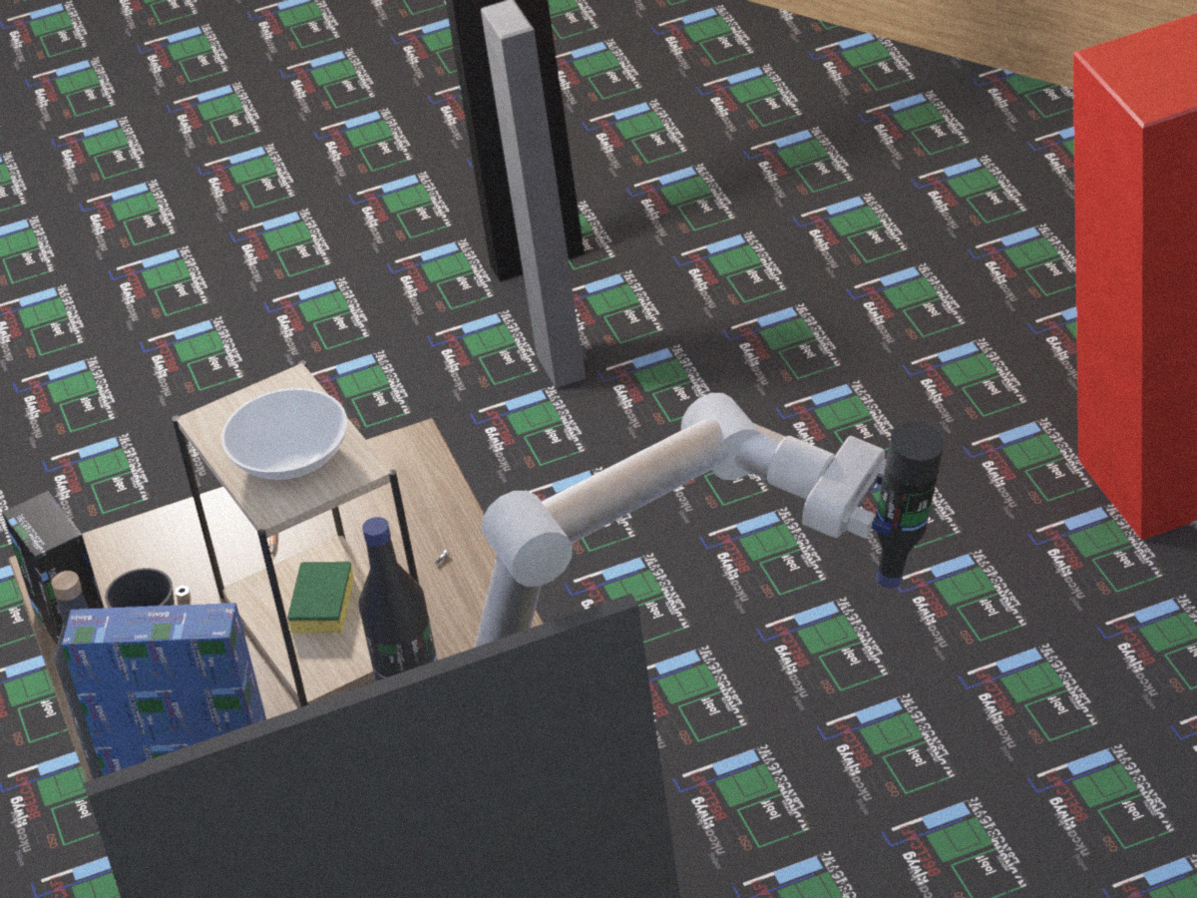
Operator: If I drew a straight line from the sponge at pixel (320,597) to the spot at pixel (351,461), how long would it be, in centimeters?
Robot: Approximately 27 cm
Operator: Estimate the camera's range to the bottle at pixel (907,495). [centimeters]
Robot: Approximately 353 cm
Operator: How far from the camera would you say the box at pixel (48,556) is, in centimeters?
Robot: Approximately 373 cm
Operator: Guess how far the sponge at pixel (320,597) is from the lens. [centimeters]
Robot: Approximately 380 cm
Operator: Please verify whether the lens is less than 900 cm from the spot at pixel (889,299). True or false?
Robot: True
